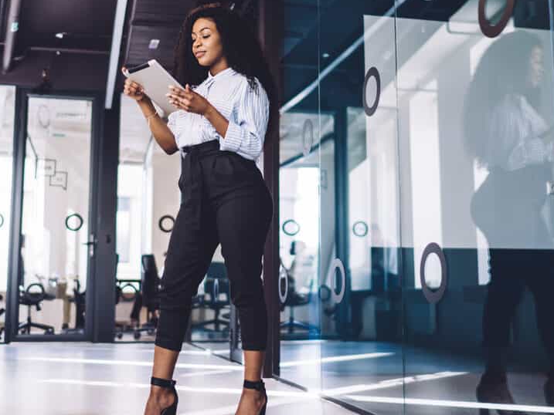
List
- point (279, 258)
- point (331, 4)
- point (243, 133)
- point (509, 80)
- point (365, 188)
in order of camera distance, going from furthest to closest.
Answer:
point (279, 258) > point (331, 4) > point (365, 188) > point (243, 133) > point (509, 80)

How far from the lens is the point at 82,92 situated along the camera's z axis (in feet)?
23.7

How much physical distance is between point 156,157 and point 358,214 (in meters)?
5.01

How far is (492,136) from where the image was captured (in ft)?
5.91

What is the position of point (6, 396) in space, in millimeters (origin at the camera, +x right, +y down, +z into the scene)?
(-1118, 781, 2927)

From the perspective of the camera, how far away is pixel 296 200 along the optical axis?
3.53m

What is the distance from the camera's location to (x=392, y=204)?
2382mm

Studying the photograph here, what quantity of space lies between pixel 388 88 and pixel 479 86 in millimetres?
605

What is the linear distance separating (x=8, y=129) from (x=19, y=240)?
112cm

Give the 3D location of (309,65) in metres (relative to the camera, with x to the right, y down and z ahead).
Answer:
(0.16, -0.68, 3.40)

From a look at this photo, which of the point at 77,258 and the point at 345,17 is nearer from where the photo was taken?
the point at 345,17

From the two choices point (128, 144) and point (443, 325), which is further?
point (128, 144)

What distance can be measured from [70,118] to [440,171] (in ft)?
19.1

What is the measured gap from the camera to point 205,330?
21.1 ft

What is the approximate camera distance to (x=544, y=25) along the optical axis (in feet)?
5.27

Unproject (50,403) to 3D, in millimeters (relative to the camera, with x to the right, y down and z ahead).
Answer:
(-874, 756, 2739)

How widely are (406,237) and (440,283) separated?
0.83 feet

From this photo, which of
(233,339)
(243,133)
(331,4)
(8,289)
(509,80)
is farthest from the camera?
(8,289)

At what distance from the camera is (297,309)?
3.46 meters

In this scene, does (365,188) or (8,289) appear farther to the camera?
(8,289)

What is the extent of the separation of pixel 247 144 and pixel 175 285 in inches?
19.5

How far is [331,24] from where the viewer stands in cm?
309

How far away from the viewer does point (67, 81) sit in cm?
721
